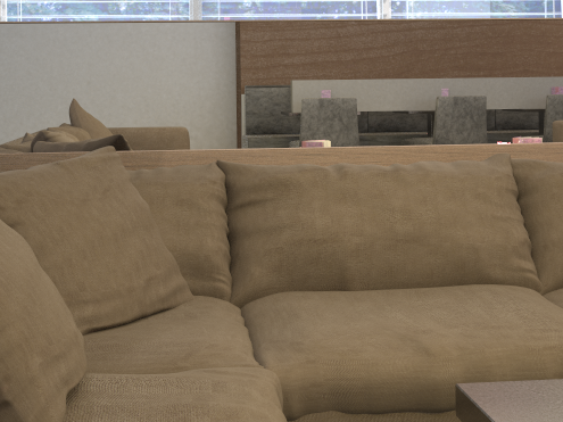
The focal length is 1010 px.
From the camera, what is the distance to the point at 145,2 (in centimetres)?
889

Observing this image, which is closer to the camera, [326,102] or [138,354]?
[138,354]

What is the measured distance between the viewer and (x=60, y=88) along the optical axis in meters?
2.44

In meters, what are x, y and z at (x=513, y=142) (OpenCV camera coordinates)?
(0.59, -0.18, 2.59)

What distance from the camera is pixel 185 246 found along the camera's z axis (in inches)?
85.3

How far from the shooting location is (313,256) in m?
2.19

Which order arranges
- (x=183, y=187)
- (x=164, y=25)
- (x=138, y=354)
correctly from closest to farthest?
(x=138, y=354), (x=183, y=187), (x=164, y=25)

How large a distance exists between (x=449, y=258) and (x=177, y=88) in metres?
0.78

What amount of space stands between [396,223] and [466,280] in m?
0.20

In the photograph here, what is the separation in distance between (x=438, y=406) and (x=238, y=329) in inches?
16.4

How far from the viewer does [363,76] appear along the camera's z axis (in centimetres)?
253

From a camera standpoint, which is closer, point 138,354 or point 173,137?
point 138,354

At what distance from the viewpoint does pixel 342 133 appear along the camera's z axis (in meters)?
2.54

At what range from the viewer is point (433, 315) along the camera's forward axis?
1983mm

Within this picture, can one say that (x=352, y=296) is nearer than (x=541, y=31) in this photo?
Yes

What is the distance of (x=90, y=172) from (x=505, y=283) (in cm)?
93

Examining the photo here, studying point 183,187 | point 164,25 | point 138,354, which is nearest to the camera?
point 138,354

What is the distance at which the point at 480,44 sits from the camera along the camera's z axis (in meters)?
2.55

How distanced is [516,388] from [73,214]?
882 millimetres

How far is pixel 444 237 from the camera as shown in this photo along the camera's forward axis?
2.23 metres

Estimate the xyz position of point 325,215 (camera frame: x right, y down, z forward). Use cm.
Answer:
(10, 1, 221)

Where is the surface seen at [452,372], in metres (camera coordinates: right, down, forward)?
(0.28, 0.27, 1.75)

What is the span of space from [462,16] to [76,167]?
7.73 m
